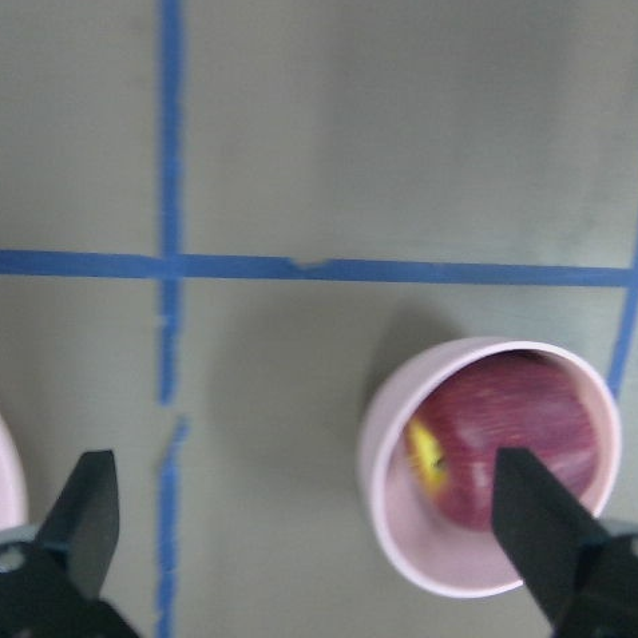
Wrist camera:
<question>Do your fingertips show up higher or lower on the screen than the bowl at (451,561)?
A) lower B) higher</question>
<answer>B)</answer>
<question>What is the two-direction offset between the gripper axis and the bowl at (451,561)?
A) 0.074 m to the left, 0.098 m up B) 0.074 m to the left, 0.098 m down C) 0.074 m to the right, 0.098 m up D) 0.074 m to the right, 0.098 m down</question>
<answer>D)</answer>
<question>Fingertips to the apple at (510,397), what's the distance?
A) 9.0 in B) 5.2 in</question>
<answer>B)</answer>
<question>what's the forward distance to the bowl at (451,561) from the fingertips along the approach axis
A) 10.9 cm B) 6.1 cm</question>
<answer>A)</answer>
